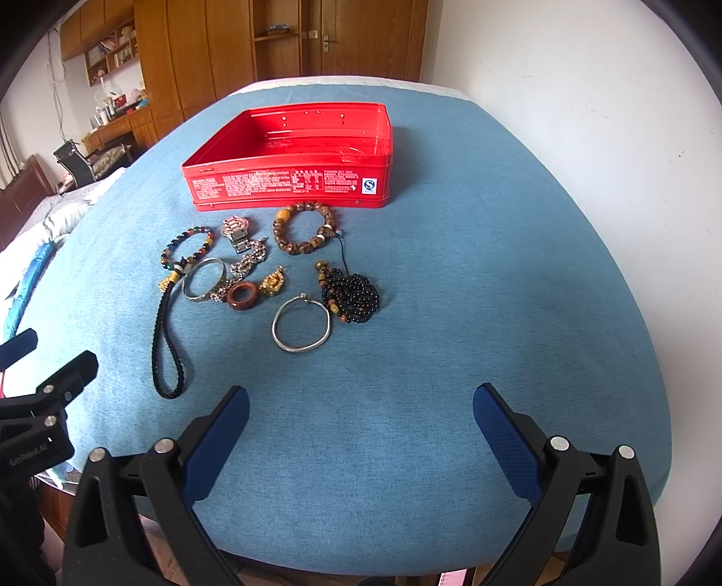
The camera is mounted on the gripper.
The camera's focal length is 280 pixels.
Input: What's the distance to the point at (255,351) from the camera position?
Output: 19.2 centimetres.
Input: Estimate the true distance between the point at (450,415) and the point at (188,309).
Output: 22.5 centimetres.
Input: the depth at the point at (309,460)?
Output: 15.1 centimetres.
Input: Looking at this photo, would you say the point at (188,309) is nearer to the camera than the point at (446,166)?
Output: Yes.
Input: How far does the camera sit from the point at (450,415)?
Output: 17.1 centimetres.
